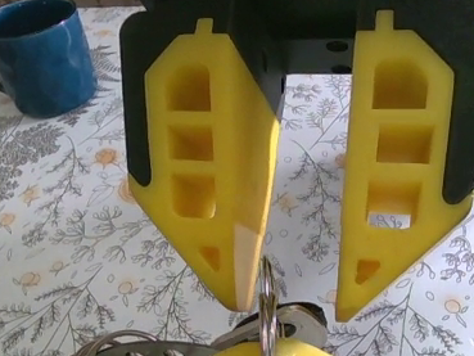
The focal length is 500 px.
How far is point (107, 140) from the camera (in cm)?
44.2
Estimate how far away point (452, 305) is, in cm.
29.5
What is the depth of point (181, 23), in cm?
11.1
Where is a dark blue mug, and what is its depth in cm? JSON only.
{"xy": [34, 41], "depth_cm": 41.7}
